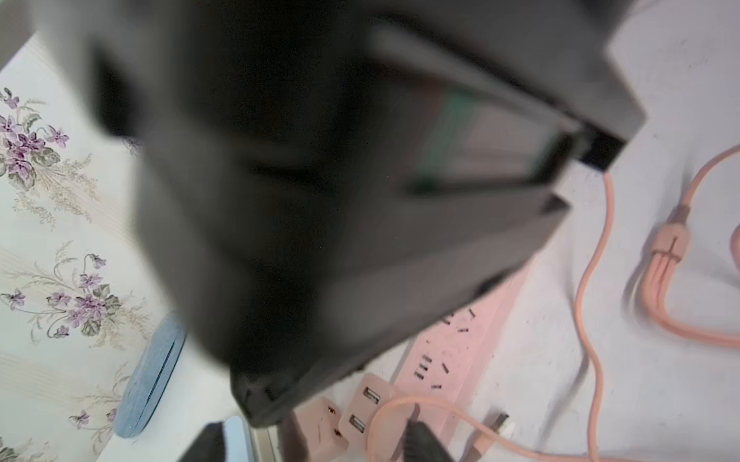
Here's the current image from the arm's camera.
Operator: Camera-to-spot at 647,362 range (m)? Number only.
Robot: 0.235
Operator: Camera-to-spot at 578,459 range (m)? Number only.
Robot: 0.223
Operator: Camera-to-spot at 41,460 range (m)? Number only.
Robot: 0.403
Operator: Camera-to-spot at 146,406 range (m)? Number only.
Robot: 0.407
Operator: Camera-to-spot at 361,427 range (m)? Number only.
Robot: 0.217
Operator: Camera-to-spot at 68,187 range (m)? Number only.
Robot: 0.401
Operator: Distance from camera to the spot at 555,417: does it exceed 0.6 m?
Robot: no
